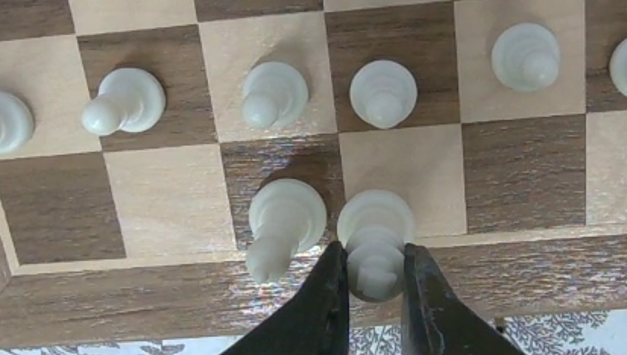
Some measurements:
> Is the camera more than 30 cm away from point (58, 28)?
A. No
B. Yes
A. No
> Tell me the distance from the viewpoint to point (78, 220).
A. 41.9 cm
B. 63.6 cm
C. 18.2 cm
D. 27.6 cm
C. 18.2 cm
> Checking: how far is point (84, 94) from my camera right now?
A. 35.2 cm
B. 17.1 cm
B. 17.1 cm
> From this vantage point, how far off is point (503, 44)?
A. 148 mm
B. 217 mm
A. 148 mm
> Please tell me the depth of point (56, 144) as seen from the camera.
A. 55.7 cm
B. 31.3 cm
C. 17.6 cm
C. 17.6 cm
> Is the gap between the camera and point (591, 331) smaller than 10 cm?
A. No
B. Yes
A. No
